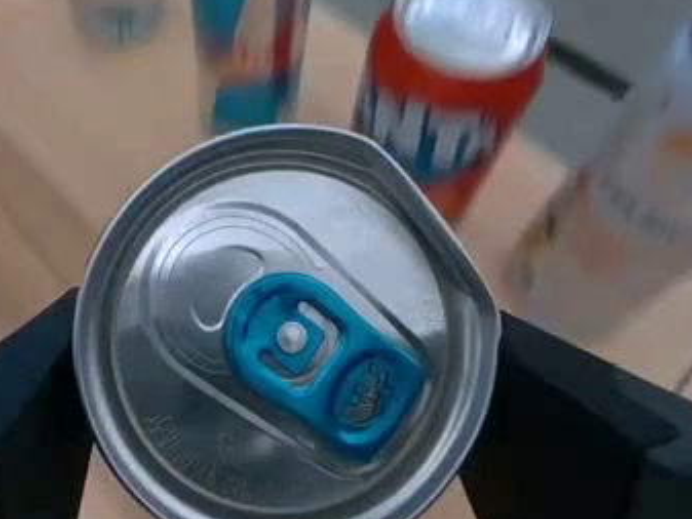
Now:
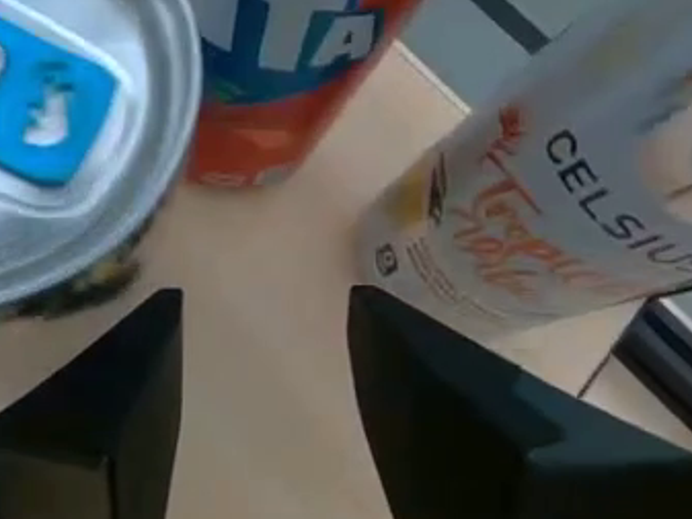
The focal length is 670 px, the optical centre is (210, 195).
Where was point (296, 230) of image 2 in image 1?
hidden
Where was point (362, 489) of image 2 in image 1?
hidden
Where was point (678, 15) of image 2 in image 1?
[645, 117]
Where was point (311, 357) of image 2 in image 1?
hidden
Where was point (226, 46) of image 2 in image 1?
[414, 154]
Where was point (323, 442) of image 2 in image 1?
hidden
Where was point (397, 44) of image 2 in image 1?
[515, 138]
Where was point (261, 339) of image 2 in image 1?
hidden
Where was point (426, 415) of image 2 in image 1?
on the gripper
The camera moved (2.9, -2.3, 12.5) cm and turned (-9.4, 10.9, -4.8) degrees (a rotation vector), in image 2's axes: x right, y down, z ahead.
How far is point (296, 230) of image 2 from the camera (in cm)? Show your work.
Same point in image 1: hidden, so can't triangulate
Depth by eye ≈ 21.9 cm
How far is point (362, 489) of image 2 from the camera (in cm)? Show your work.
Same point in image 1: hidden, so can't triangulate
Depth by eye ≈ 19.3 cm
